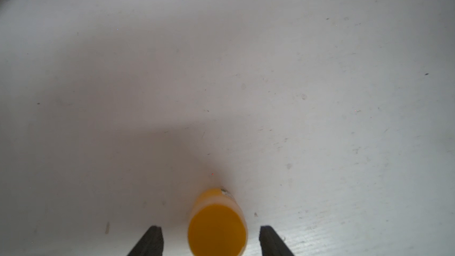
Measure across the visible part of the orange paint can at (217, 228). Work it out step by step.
Actual size: about 3.1 cm
Opposite edges: (188, 228), (246, 228)
Size in pixels = 246 - 188 = 58 px
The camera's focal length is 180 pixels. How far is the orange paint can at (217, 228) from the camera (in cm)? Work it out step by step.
Depth = focal length * actual size / size in pixels = 180 * 3.1 / 58 = 9.6 cm
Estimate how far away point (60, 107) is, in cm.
13.3
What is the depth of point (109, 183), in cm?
12.9
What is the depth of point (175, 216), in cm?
12.8
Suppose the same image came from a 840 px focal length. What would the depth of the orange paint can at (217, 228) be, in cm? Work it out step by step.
Depth = focal length * actual size / size in pixels = 840 * 3.1 / 58 = 44.9 cm
